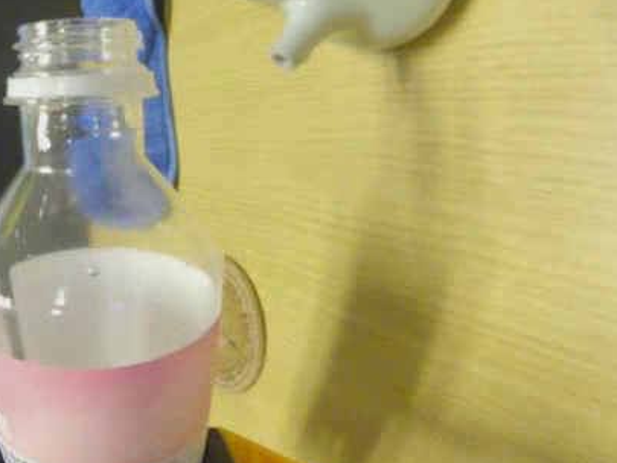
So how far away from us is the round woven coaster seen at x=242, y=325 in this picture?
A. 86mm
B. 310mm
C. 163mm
B.
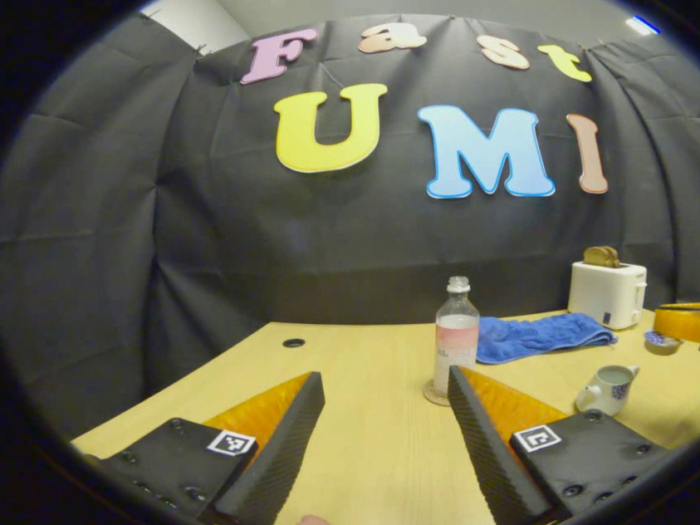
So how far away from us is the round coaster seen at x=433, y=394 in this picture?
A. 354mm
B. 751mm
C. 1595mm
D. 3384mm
A.
